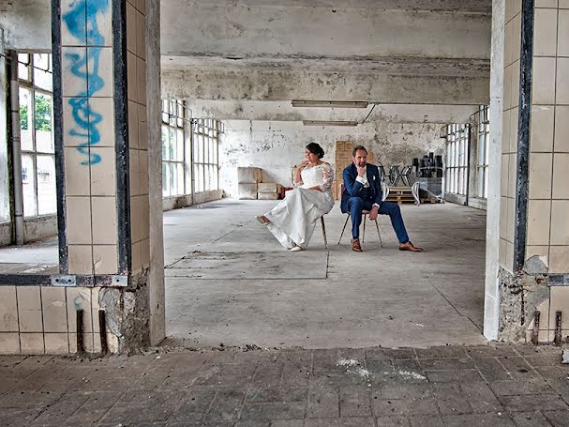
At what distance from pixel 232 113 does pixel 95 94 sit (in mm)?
11333

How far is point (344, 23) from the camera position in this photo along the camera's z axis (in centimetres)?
571

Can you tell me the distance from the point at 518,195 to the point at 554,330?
80cm

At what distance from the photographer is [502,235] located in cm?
250

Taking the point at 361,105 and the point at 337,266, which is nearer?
the point at 337,266

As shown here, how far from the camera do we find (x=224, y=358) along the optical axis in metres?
2.48

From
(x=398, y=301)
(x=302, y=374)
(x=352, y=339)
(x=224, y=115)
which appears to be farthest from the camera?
(x=224, y=115)

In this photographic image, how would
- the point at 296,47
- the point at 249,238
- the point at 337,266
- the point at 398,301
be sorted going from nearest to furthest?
the point at 398,301 < the point at 337,266 < the point at 296,47 < the point at 249,238

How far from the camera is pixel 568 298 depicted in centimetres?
240

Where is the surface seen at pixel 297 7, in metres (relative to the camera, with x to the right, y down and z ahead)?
(0.18, -2.61, 5.72)

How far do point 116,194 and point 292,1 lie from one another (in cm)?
413

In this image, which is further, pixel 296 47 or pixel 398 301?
pixel 296 47

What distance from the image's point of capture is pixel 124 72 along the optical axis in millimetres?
2321

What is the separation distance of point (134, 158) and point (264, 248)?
367 centimetres

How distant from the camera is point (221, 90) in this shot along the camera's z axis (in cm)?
964

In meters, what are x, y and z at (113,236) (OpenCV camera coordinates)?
(-0.86, 0.11, 2.41)

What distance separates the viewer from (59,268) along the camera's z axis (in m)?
2.50

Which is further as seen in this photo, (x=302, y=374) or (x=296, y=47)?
(x=296, y=47)

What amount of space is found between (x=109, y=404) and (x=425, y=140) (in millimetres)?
16376

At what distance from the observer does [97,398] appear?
2.09m

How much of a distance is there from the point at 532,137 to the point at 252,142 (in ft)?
52.3

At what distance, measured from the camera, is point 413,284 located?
394 cm

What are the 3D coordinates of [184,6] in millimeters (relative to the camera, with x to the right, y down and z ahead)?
(-1245, -2608, 5819)
